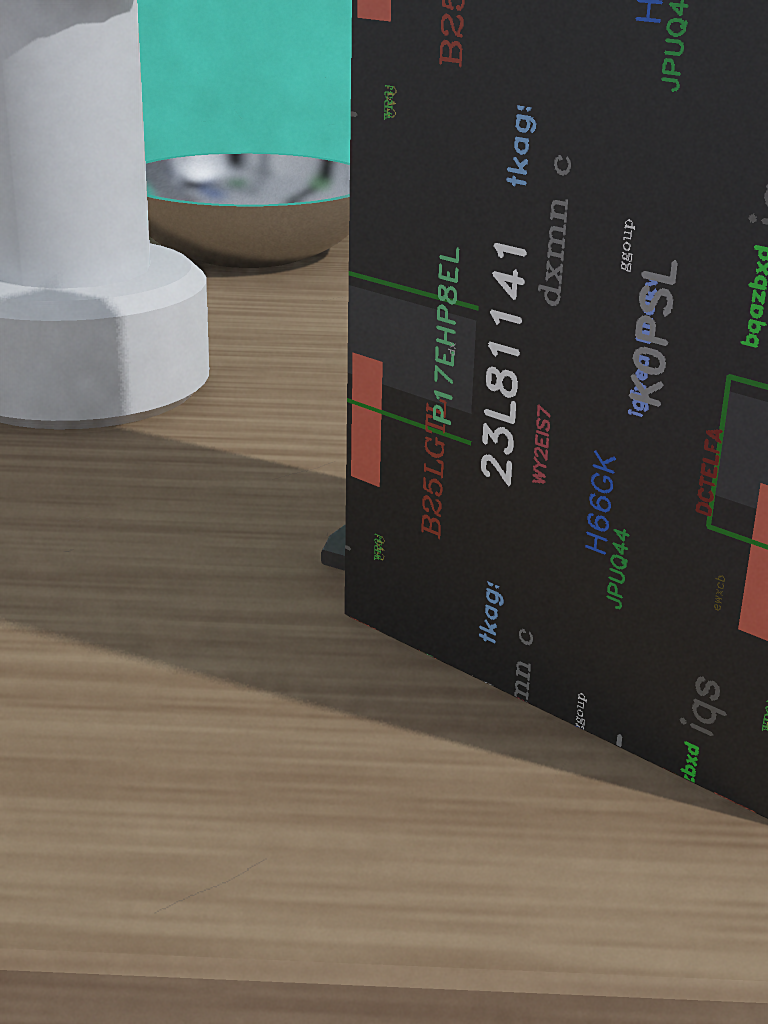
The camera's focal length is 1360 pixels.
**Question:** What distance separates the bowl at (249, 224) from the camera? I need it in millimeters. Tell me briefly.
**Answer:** Roughly 477 millimetres.

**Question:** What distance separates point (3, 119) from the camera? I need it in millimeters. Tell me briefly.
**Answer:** Roughly 340 millimetres.

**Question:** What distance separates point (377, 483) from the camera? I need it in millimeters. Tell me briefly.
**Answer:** Roughly 255 millimetres.

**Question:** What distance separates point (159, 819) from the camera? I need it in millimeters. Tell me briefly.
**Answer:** Roughly 214 millimetres.

